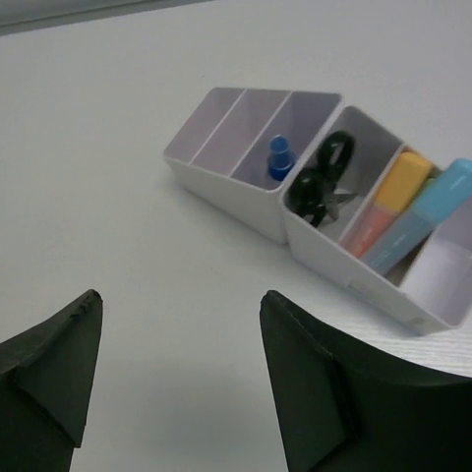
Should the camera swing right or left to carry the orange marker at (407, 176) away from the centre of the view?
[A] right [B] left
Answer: [B]
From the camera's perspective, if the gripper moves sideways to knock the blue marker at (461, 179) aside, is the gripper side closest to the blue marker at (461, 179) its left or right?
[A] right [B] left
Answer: [A]
